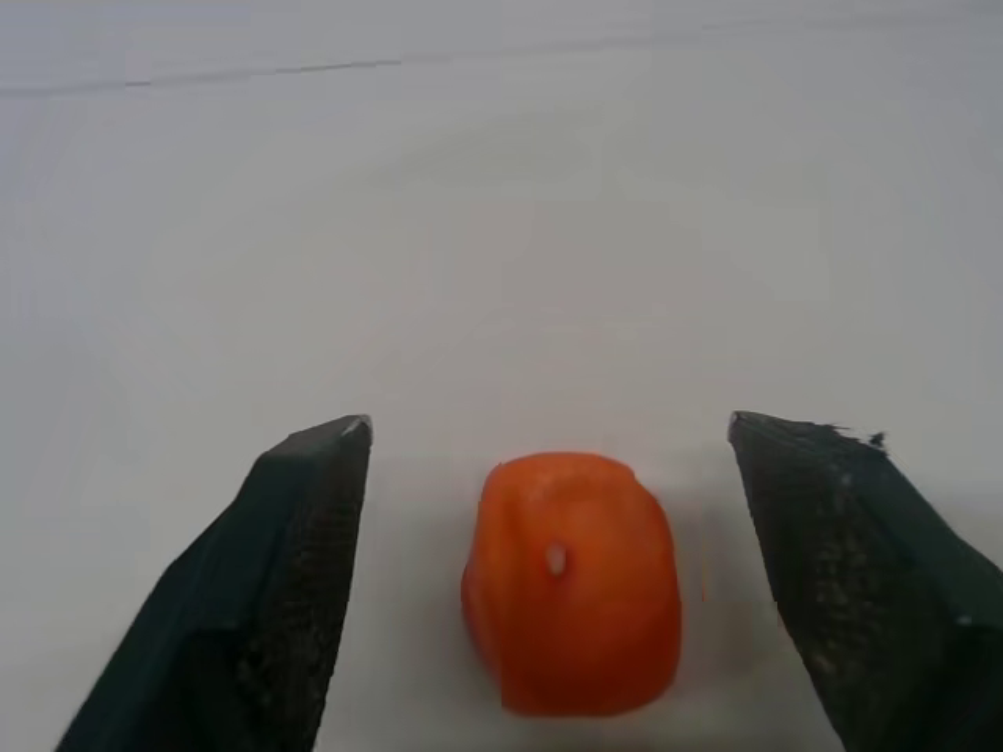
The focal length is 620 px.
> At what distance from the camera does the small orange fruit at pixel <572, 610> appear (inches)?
3.3 inches.
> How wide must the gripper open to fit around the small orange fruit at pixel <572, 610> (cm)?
3.1 centimetres.
